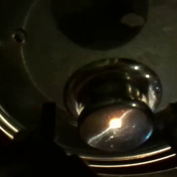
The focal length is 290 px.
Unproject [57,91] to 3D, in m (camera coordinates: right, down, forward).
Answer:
(-0.025, 0.003, 0.238)

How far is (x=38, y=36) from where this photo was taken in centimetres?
21.2

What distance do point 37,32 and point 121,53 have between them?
0.218 ft

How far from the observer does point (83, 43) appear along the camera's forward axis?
0.222 m

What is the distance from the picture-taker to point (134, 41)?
0.224 metres

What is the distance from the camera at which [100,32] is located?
21.8cm

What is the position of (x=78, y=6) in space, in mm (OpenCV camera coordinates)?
(-7, -56, 201)

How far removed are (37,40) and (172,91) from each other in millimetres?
119

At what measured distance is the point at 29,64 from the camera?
22.2 centimetres

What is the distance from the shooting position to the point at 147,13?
0.209 m

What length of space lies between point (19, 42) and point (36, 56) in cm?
1.7

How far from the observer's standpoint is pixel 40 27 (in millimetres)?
208

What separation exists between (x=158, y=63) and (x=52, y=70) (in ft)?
0.270

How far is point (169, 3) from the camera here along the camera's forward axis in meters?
0.204

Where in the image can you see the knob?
[115,129]
